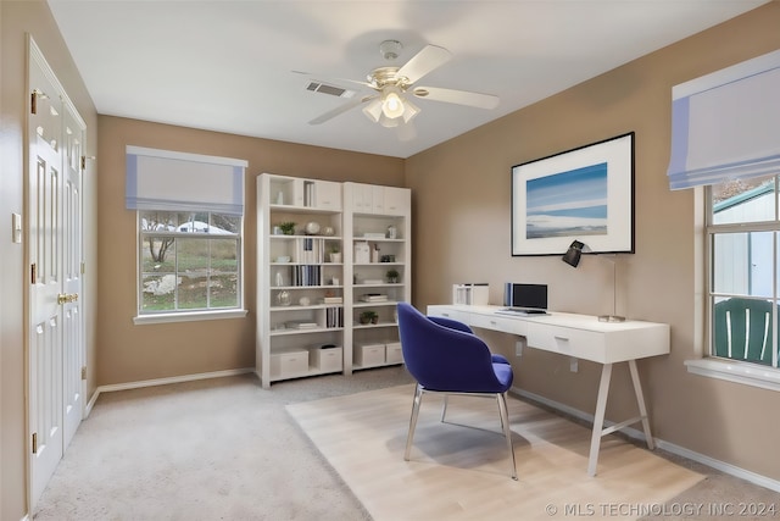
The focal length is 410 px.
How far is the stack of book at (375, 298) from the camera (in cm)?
474.8
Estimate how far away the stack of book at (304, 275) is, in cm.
432.0
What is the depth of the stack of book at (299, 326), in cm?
431.6
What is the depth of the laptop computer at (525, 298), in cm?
332.8
